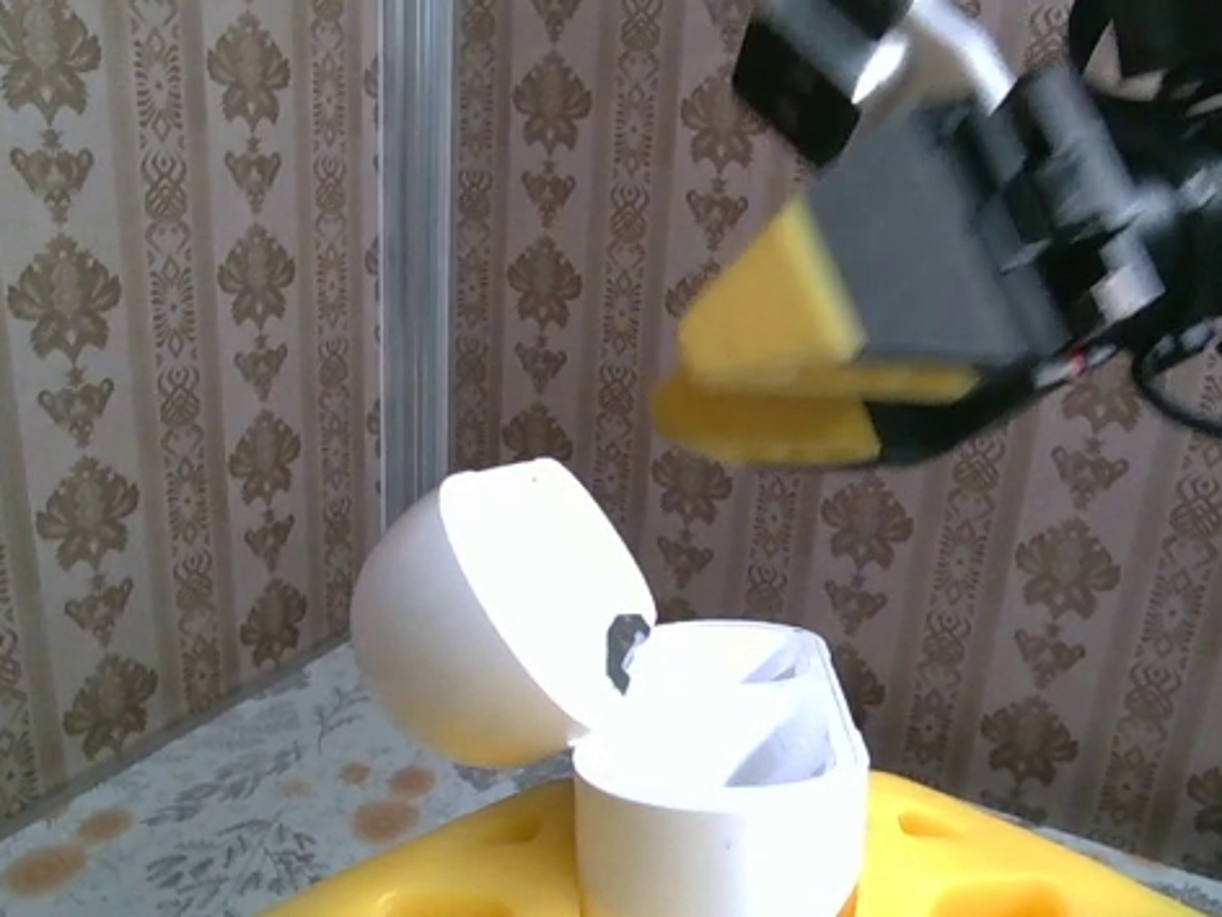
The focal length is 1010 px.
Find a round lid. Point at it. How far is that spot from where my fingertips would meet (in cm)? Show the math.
Where the fingertips would meet: at (714, 832), depth ≈ 9.4 cm
Round lid: at (506, 604), depth ≈ 7.9 cm
Ahead = object depth − fingertip depth = 7.9 − 9.4 = -1.5 cm
Right of the fingertips ≈ -1.7 cm
Down from the fingertips ≈ -2.3 cm
Straight-line distance = √(ahead² + right² + down²) = √((-1.5)² + (-1.7)² + (-2.3)²) = 3.2 cm
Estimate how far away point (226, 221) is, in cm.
67.5
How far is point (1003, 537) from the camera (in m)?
0.695
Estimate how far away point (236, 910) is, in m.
0.538
